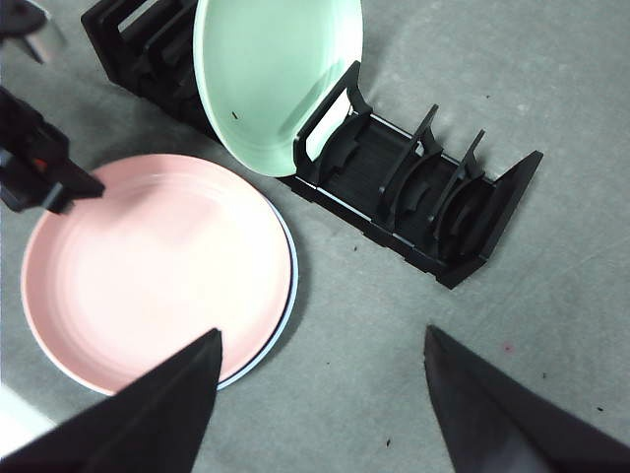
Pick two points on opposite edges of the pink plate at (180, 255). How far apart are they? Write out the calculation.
Real size ≈ 21.1 cm
Edge pixels: (22, 287), (289, 255)
Apparent size = √((289 - 22)² + (287 - 255)²) = 269 px
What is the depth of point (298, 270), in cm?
40.3
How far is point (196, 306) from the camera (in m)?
0.375
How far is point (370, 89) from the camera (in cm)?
48.8
